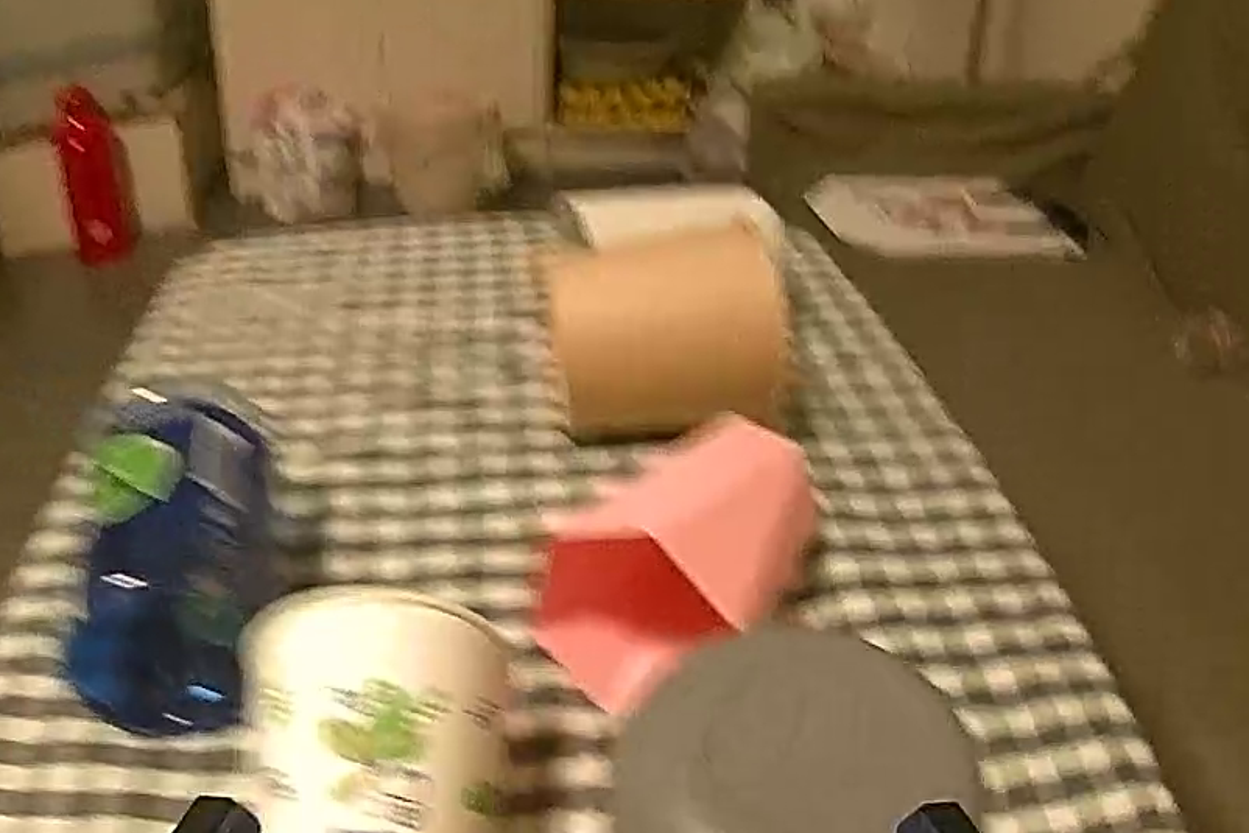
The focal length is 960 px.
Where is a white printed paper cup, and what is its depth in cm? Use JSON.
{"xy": [376, 785], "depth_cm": 19.8}
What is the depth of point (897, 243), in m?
1.041
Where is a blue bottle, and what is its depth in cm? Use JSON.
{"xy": [175, 551], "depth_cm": 24.8}
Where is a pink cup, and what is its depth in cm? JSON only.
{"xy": [689, 551], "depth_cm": 25.2}
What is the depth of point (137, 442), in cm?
28.0
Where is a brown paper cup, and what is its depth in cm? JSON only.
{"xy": [673, 335], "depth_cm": 34.8}
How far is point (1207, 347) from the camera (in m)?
0.838
